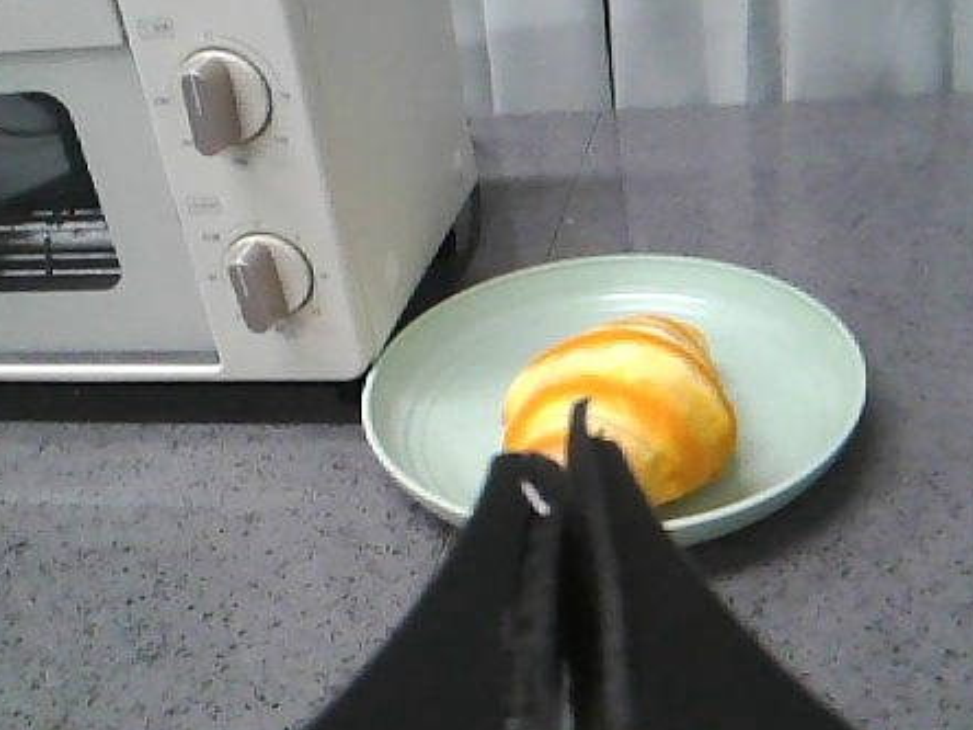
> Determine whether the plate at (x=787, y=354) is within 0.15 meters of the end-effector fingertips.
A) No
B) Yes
A) No
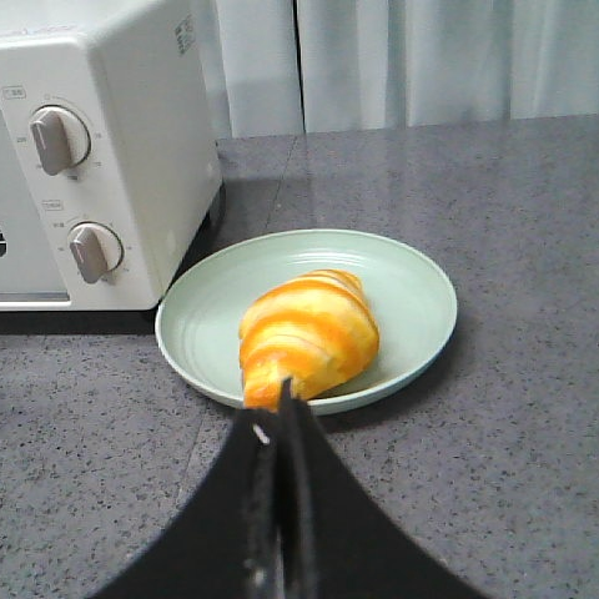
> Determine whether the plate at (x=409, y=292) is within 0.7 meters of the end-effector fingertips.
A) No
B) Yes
B) Yes
